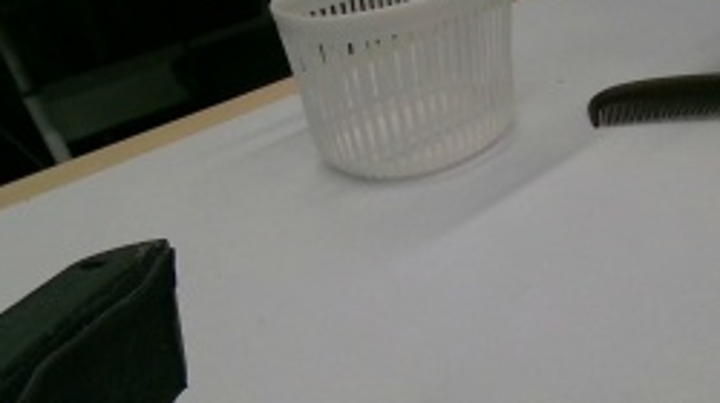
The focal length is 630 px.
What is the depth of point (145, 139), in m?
0.458
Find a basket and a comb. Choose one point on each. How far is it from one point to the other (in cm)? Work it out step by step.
Basket: pixel (396, 30), depth ~ 30.0 cm
Comb: pixel (709, 96), depth ~ 37.7 cm
Offset across the image ~ 18.6 cm
Depth offset = 37.7 - 30.0 = 7.7 cm
Distance = sqrt(offset across the image**2 + depth offset**2) = sqrt(18.6**2 + 7.7**2) = 20.1 cm
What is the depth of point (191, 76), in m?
1.305
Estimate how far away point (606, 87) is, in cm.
43.0
